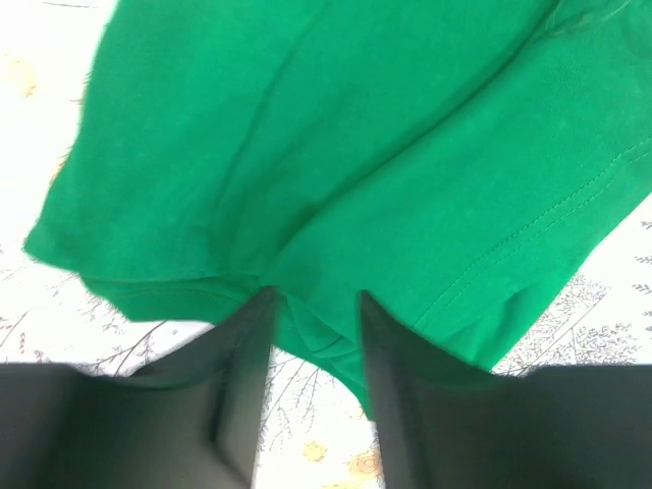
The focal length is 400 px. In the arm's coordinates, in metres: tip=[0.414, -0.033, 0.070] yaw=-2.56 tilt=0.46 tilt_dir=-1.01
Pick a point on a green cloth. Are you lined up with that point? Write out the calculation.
Green cloth: at (433, 155)
Spot straight below the gripper: (314, 253)
Offset right in the picture ≈ 0.052 m
Offset up in the picture ≈ 0.044 m
Picture right, in the arm's axes = (cos(yaw), sin(yaw)) = (cos(-2.56), sin(-2.56)) = (-0.836, -0.549)
Picture up, in the arm's axes = (-sin(yaw), cos(yaw)) = (0.549, -0.836)
Move = offset right · picture right + offset up · picture up = 0.052 · (-0.836, -0.549) + 0.044 · (0.549, -0.836) = (-0.019, -0.065) m
Goal = tip + move = (0.414, -0.033) + (-0.019, -0.065) = (0.395, -0.098) m
Distance to move = √((-0.019)² + (-0.065)²) = 0.068 m
Lined up (within 0.02 m)? 0.068 ≥ 0.02, so no
